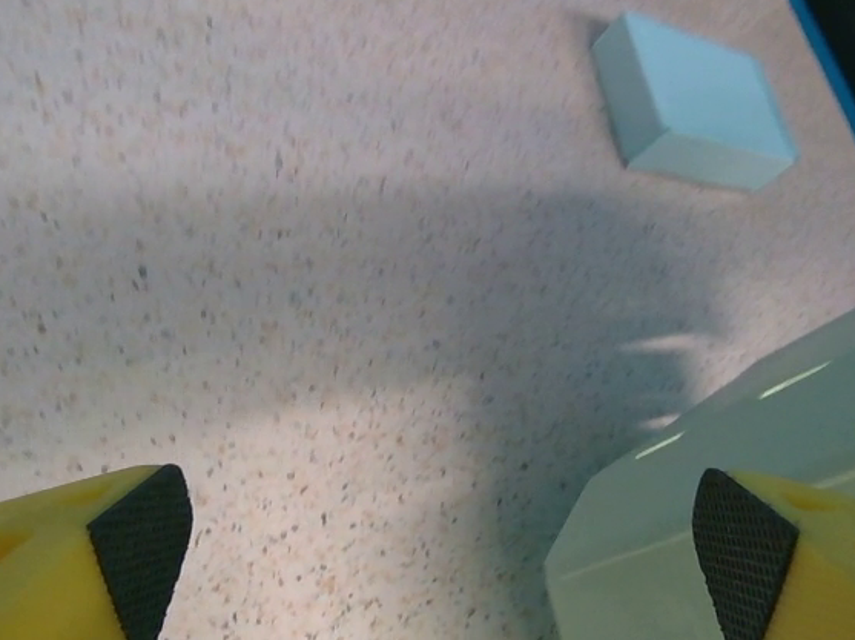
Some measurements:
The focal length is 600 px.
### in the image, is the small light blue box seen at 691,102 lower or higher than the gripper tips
higher

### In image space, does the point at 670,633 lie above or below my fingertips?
below

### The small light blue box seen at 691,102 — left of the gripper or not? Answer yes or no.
no

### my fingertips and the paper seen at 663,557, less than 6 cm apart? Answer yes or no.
no

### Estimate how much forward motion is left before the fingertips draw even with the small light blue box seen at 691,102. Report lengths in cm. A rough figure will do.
37 cm

